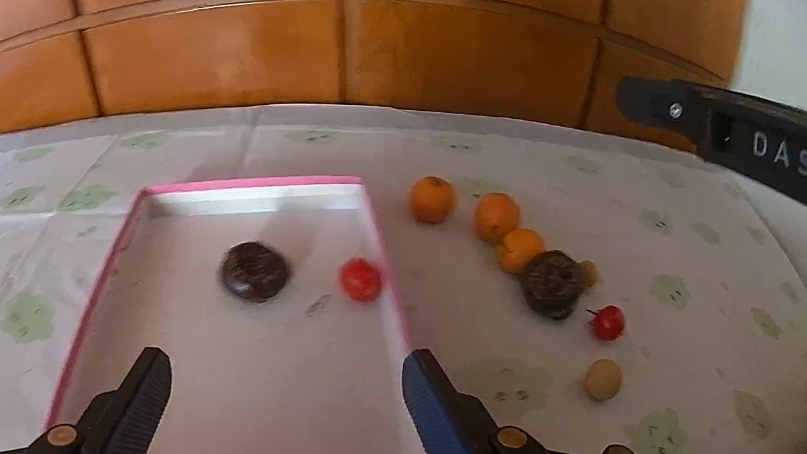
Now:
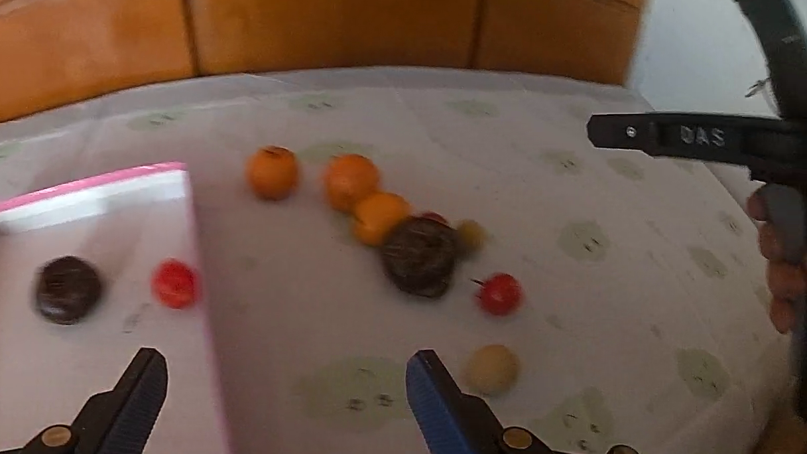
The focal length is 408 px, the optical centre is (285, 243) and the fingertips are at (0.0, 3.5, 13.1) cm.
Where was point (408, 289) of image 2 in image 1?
[541, 310]
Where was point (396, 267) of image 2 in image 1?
[535, 291]
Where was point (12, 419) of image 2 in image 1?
[188, 382]
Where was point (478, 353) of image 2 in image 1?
[594, 364]
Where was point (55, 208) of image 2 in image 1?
[228, 198]
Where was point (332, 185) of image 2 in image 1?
[482, 217]
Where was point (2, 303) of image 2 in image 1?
[171, 276]
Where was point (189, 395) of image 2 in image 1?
[373, 373]
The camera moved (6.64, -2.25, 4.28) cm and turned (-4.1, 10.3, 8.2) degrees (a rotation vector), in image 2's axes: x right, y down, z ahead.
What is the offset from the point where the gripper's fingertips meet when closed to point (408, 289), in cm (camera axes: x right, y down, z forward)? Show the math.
In image 1: (541, 310)
Lens distortion: too large to triangulate
Depth by eye ≈ 23.6 cm
Right of the camera ≈ 7.3 cm
Down from the camera ≈ 2.7 cm
Offset = (right, down, depth) - fingertips = (7.3, 2.7, 23.6) - (0.0, 3.5, 13.1) = (7.3, -0.8, 10.5) cm
Between the fingers? no
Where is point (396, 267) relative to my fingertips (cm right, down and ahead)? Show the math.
In image 1: (535, 291)
Lens distortion: too large to triangulate
Depth by eye ≈ 23.6 cm
Right of the camera ≈ 6.6 cm
Down from the camera ≈ 1.5 cm
Offset = (right, down, depth) - fingertips = (6.6, 1.5, 23.6) - (0.0, 3.5, 13.1) = (6.6, -2.0, 10.5) cm
Between the fingers? no
